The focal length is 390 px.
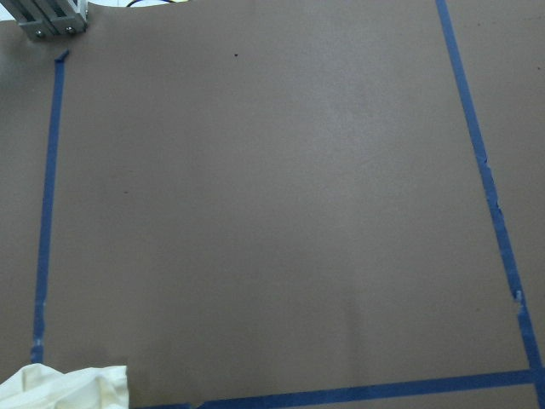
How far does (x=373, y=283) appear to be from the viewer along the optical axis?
1.067ft

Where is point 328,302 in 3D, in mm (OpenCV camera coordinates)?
(45, 81, 323)

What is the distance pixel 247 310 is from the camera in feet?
1.07

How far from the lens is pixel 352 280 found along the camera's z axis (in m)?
0.33

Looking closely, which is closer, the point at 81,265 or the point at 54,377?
the point at 54,377

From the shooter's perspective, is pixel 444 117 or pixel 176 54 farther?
pixel 176 54

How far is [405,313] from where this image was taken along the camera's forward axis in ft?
1.04

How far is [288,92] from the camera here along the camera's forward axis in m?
0.39

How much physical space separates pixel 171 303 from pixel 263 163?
147 millimetres

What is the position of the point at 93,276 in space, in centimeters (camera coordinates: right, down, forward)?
(-15.7, 6.4, 34.2)

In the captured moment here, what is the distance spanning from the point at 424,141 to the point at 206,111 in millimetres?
207

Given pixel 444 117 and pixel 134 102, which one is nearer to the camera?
pixel 444 117

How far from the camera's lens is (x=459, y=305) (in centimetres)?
31.6

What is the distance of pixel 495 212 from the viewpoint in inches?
13.25

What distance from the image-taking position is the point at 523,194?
339mm

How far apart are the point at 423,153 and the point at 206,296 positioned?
22.9 centimetres

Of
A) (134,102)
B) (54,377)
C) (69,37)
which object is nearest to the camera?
(54,377)

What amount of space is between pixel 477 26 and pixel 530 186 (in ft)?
0.56

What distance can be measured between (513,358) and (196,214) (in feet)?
0.92

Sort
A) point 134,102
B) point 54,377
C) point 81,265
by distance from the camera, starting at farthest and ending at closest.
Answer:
point 134,102, point 81,265, point 54,377

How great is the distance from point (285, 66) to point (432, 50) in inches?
5.71

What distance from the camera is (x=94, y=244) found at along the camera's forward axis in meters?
0.35

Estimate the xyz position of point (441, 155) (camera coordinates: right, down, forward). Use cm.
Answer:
(15.1, -4.3, 35.5)
